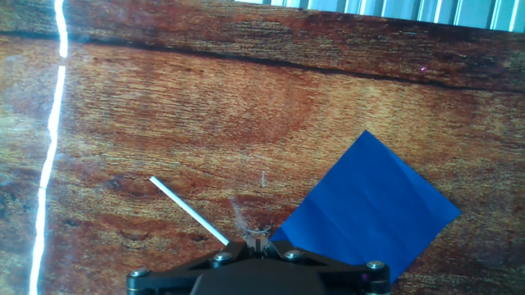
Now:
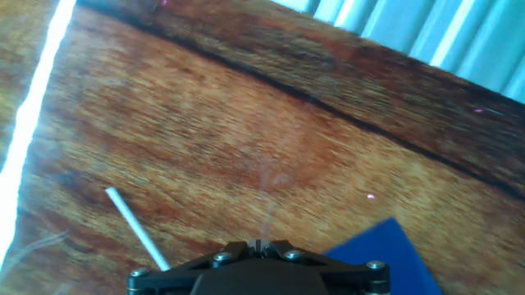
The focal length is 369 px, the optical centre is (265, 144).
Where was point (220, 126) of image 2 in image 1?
[223, 104]
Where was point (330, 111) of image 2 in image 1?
[299, 67]
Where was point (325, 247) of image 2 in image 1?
[325, 170]
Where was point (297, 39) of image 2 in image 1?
[262, 24]
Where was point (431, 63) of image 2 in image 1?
[360, 12]
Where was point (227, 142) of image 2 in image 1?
[232, 114]
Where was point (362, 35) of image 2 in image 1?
[307, 7]
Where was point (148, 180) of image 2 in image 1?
[179, 163]
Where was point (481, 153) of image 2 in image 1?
[411, 65]
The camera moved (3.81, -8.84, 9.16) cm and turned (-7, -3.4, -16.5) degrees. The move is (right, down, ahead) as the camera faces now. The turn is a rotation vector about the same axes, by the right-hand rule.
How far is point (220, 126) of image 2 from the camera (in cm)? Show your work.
Same point in image 1: (223, 104)
Lens distortion: small
Corrected for the turn = (223, 104) rotated by (7, 3.4, 16.5) degrees = (264, 51)
Disparity in y = 51 - 126 = -75 px
Pixels from centre = 51 - 144 = -93 px
Depth = (focal length * move down - pixels from centre * move ahead) / disparity = (369 * (-8.84) - (-93) * 9.16) / (-75) = (-3261.96 - (-851.88)) / (-75) = -2410.08 / (-75) = 32.1 cm
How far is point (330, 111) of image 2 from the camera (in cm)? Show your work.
Same point in image 1: (299, 67)
Lens distortion: small
Corrected for the turn = (299, 67) rotated by (7, 3.4, 16.5) degrees = (350, 35)
Disparity in y = 35 - 111 = -76 px
Pixels from centre = 35 - 144 = -109 px
Depth = (focal length * move down - pixels from centre * move ahead) / disparity = (369 * (-8.84) - (-109) * 9.16) / (-76) = (-3261.96 - (-998.44)) / (-76) = -2263.52 / (-76) = 29.8 cm
